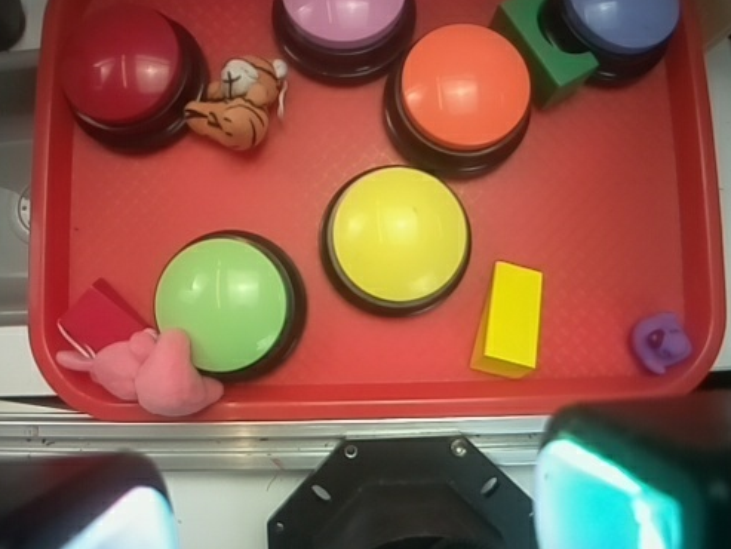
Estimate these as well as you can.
> green block visible? True or false?
true
> Point to a pink plush, then give the depth in millimetres. If it isn't there, say 'not visible'.
(x=149, y=370), 243 mm
> Point to the yellow wedge, then give the depth in millimetres. If it isn't there, say 'not visible'.
(x=510, y=319), 278 mm
> Let me know whether the yellow button is farther from the camera than 100 mm. True or false? If it isn't there, say 'not visible'.
true
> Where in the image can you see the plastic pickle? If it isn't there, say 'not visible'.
not visible
